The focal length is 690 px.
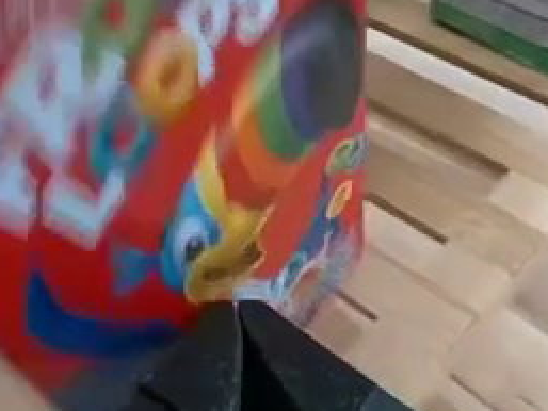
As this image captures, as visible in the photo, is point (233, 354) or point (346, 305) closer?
point (233, 354)

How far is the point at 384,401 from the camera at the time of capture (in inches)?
2.90

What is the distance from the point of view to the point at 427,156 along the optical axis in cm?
18.7

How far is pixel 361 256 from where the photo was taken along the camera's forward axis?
0.546 feet

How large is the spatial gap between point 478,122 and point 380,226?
4.3cm

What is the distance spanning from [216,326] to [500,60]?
145mm

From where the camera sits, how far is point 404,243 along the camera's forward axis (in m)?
0.17

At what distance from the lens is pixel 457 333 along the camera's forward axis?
15.8 centimetres

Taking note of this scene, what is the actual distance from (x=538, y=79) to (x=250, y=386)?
14.7 cm

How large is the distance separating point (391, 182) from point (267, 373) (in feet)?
0.36

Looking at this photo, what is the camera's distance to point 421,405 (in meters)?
0.15

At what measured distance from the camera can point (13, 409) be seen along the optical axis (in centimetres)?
15.2

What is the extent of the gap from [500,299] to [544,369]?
182mm

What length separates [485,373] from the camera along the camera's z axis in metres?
0.33

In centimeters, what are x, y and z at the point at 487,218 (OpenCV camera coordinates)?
(5.1, 0.3, 17.5)

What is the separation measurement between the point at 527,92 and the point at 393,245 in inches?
2.47

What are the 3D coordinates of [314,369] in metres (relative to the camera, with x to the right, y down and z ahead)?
(0.004, 0.019, 0.081)

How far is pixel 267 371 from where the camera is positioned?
0.08 meters

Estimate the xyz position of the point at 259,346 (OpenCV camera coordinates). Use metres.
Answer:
(-0.002, 0.017, 0.086)
